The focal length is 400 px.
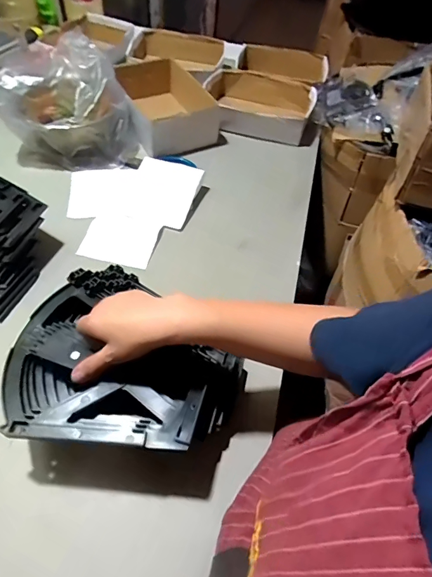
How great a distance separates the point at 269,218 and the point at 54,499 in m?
0.74

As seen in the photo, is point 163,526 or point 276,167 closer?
point 163,526

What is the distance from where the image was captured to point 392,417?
0.21 metres

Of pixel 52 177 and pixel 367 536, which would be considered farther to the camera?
pixel 52 177

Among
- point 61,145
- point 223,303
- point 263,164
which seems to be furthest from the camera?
point 263,164

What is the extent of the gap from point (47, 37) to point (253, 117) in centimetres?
67.3

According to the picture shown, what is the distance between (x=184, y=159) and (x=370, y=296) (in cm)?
47.2

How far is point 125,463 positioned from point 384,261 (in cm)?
46.7

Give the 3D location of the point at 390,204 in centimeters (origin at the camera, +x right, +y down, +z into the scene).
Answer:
(28.6, -13.9, 66.7)

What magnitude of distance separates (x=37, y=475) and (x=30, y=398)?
9.3 cm

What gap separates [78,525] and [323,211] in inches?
32.99

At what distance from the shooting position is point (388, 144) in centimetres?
81.7

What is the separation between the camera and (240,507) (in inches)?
15.38

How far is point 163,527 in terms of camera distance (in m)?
0.46

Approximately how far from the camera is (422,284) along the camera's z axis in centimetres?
58.0

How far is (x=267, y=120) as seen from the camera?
886 mm

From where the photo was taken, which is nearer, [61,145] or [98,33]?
[61,145]

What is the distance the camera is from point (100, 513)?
1.490ft

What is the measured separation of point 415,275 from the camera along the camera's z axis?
0.58 m

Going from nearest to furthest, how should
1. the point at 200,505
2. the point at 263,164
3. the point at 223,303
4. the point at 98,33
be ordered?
1. the point at 223,303
2. the point at 200,505
3. the point at 263,164
4. the point at 98,33

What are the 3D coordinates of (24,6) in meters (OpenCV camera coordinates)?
(-0.617, -0.909, 1.249)

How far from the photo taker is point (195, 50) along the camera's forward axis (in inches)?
48.50

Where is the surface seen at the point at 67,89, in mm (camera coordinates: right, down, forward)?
(-290, -390, 767)
